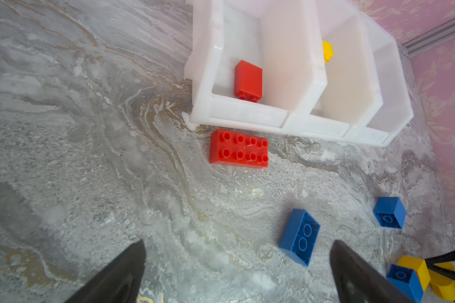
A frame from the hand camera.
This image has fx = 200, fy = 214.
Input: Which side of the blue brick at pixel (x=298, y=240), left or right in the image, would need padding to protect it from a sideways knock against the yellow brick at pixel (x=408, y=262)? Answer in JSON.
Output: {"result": "right"}
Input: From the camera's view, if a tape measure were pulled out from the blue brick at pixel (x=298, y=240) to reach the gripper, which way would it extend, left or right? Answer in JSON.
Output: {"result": "left"}
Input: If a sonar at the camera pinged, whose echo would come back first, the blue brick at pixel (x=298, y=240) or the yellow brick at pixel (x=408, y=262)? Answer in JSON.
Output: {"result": "the blue brick"}
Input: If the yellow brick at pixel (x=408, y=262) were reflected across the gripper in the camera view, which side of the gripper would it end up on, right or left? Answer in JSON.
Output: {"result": "left"}
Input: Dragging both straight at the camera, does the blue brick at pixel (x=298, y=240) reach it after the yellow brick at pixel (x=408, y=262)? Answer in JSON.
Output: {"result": "no"}
